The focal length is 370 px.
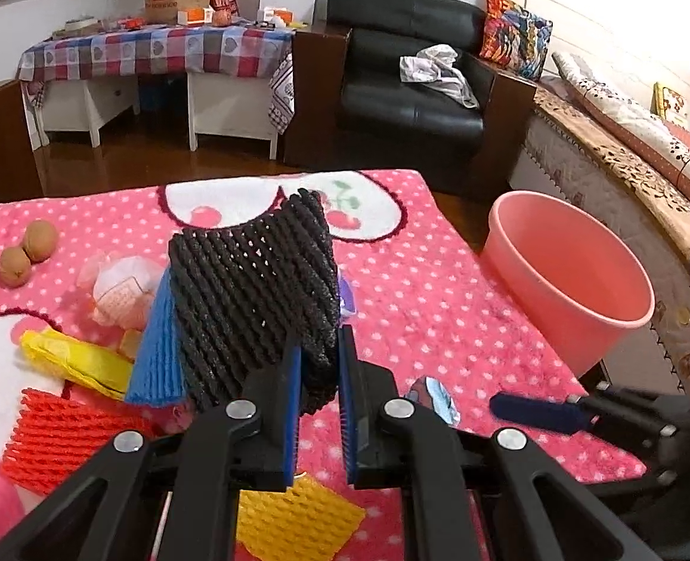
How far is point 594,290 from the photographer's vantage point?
410 mm

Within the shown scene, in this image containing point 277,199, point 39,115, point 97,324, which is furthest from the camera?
point 39,115

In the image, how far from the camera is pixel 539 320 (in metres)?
0.295

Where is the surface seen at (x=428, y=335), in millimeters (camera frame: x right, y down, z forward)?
(64, 42, 273)

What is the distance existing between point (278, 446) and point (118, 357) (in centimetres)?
16.9

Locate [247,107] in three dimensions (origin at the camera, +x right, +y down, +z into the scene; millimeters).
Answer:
(-369, -662, 1264)

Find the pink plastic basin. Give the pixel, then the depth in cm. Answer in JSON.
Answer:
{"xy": [568, 269], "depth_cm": 44.0}

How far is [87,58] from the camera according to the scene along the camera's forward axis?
101.0 centimetres

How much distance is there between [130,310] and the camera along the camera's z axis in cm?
20.5

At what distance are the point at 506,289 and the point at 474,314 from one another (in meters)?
0.053

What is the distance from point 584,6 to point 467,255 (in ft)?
6.740

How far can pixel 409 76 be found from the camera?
1254mm

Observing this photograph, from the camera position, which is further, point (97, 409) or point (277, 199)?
point (277, 199)

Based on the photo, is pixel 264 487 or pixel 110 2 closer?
pixel 264 487

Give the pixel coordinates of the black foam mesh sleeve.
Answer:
[252,293]

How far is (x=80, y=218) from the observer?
0.281m

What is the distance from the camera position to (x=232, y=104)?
125.5cm

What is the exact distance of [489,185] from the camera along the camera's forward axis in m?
1.375

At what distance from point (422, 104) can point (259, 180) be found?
1048 millimetres

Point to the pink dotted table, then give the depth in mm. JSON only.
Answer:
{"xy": [437, 281], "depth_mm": 317}
